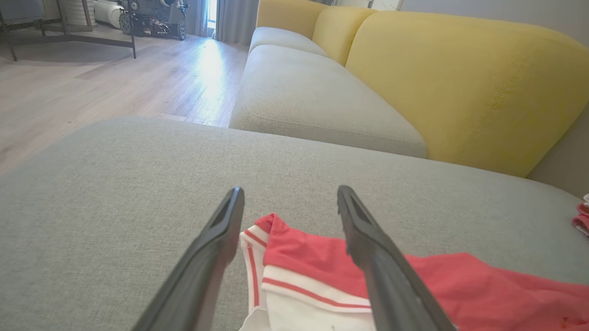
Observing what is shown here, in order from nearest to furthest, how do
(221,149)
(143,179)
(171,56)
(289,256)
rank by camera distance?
(289,256) → (143,179) → (221,149) → (171,56)

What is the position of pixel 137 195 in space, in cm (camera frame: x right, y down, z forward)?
(-16.4, 3.1, 23.9)

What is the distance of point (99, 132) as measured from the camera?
33.9cm

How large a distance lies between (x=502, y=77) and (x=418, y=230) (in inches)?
21.24

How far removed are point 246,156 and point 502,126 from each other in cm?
66.4

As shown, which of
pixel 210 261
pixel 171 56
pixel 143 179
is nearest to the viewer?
pixel 210 261

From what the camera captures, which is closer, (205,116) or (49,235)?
(49,235)

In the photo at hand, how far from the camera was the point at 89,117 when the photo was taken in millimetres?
1011

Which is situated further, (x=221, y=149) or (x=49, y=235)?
(x=221, y=149)

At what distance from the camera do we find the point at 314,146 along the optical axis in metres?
0.423

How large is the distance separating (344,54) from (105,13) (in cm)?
278.4

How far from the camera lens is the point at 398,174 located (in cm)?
38.4

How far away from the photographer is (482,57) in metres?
0.614

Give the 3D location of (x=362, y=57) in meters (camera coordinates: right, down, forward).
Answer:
(0.369, -0.592, 1.311)

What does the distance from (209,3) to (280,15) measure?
1.245 meters

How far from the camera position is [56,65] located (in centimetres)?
140.5

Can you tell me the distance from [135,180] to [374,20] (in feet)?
4.647

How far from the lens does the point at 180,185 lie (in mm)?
263

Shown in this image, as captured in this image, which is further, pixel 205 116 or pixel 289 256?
pixel 205 116

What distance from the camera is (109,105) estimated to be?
113.8 centimetres

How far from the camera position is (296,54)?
1282 mm

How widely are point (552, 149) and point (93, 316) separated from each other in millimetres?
1043

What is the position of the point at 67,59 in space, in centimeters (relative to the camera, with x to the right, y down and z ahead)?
(-153.2, -71.8, 151.9)
